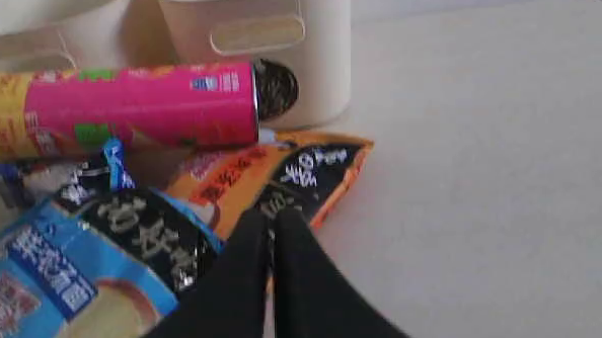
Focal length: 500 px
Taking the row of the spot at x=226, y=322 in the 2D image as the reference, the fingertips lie above it.
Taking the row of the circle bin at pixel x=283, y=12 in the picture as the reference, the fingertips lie below it.
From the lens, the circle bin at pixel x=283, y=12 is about 40.3 centimetres away.
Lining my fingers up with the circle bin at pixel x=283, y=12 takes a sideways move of 1.0 centimetres right.
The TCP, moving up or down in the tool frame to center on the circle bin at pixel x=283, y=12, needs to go 0.5 centimetres up.
